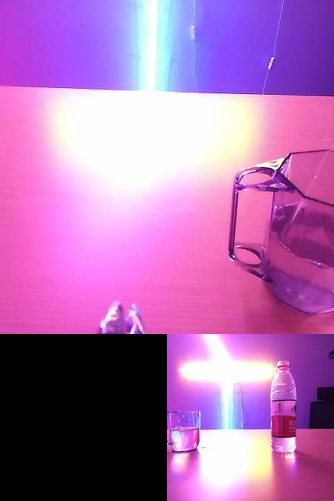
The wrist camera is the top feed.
Q1. In a straight line, how far is the mug seen at (x=317, y=226) from the fingertips?
[A] 8.7cm
[B] 16.2cm
A1. B

